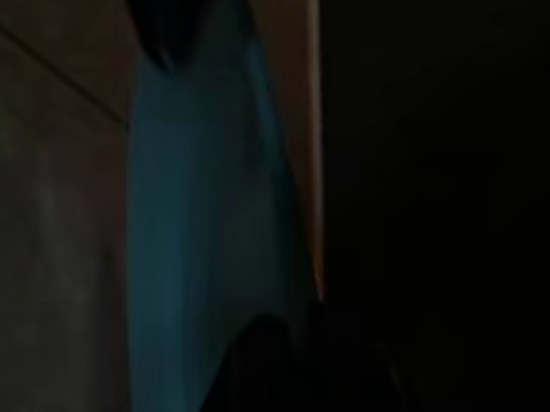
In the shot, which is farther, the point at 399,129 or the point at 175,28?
the point at 399,129

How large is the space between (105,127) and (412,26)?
59.5 centimetres

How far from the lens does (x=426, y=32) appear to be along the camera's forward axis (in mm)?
898

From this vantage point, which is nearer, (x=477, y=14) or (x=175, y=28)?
(x=175, y=28)

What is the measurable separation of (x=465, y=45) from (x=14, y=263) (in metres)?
0.708

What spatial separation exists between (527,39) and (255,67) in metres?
0.838

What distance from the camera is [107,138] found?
0.380m

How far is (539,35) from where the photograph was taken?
89.6cm

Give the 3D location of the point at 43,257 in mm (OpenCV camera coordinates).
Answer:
(-96, 21, 316)

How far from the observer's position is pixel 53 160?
0.333 m

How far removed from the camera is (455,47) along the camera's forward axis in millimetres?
897

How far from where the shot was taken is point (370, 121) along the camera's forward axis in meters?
0.887

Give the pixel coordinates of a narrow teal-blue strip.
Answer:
(199,208)

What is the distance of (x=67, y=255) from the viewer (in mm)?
334

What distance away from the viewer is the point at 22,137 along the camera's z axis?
313 mm

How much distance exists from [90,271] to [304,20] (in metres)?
0.604

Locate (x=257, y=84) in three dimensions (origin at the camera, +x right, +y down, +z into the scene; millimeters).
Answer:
(-3, -20, 126)
